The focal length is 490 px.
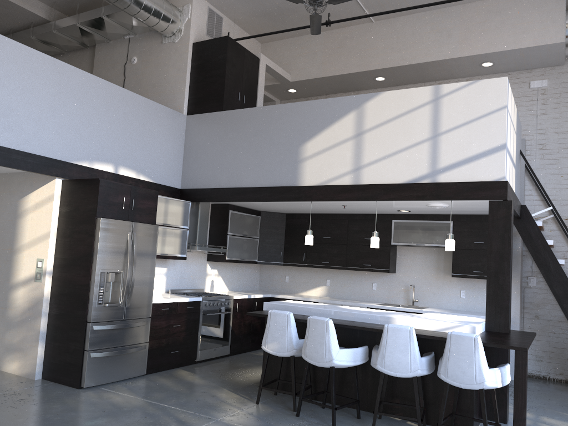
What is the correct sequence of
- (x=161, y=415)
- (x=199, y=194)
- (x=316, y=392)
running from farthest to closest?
(x=199, y=194), (x=316, y=392), (x=161, y=415)

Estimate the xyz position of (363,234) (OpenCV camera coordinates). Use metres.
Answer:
(1.27, 0.22, 7.83)

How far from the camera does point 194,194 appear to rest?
23.0 ft

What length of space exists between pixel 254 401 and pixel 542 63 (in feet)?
20.7

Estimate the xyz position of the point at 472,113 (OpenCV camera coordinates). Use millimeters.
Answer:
(2016, -1138, 5250)

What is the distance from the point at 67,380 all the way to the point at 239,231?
3.52 metres

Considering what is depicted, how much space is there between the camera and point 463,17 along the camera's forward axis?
23.9 feet

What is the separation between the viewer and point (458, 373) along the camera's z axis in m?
4.00

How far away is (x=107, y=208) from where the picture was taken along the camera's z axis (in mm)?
5293

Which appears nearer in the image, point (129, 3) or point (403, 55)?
point (129, 3)

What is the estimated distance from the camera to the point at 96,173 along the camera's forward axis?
5.87 m

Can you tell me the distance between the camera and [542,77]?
24.4 feet

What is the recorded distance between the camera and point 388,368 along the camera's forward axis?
14.0ft

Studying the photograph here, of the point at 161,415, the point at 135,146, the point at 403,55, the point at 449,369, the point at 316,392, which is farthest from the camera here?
the point at 403,55

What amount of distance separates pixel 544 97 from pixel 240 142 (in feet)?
15.2

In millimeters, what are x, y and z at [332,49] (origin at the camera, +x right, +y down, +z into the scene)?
(823, -2910, 8344)

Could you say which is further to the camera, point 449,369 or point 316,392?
point 316,392

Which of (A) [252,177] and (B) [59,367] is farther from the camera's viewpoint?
(A) [252,177]

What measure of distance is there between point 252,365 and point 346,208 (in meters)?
2.63

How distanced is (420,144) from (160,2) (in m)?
4.28

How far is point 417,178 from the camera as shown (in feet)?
17.9

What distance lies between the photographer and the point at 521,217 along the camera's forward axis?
256 inches

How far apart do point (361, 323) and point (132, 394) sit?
7.93 feet
